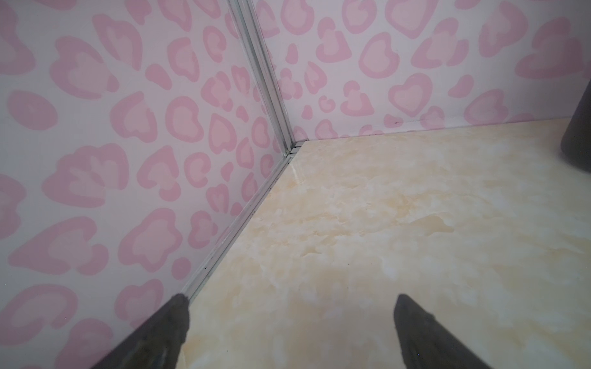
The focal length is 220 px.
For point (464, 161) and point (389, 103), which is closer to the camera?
point (464, 161)

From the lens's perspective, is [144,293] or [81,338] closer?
[81,338]

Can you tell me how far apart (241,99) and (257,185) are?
0.185 m

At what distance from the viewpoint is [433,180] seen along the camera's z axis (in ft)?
1.030

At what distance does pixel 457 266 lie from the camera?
21.9cm

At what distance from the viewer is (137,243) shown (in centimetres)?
30.4

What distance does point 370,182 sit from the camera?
13.85 inches

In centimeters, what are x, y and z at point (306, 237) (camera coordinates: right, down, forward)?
(1.5, 7.0, 30.5)

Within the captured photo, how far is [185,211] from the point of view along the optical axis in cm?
36.4

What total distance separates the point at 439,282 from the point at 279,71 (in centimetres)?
47.3

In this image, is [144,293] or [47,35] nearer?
[47,35]

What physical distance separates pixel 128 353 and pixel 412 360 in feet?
0.317

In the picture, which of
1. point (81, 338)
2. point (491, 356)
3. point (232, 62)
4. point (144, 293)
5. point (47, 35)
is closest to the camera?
point (491, 356)

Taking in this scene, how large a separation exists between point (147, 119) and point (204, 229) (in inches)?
7.72

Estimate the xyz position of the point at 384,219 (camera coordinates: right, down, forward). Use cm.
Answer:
(11.6, 4.3, 28.8)

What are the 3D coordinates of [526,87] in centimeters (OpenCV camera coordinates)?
(36.1, -14.3, 34.9)

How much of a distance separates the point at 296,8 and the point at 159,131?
0.330 meters

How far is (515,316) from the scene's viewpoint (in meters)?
0.179

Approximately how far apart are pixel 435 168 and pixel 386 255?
0.166 meters

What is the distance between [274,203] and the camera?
387 millimetres

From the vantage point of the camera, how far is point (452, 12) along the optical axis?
333 mm

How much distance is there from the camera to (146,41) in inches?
11.95

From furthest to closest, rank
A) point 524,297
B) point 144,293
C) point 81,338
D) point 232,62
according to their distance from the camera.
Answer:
point 232,62 → point 144,293 → point 81,338 → point 524,297
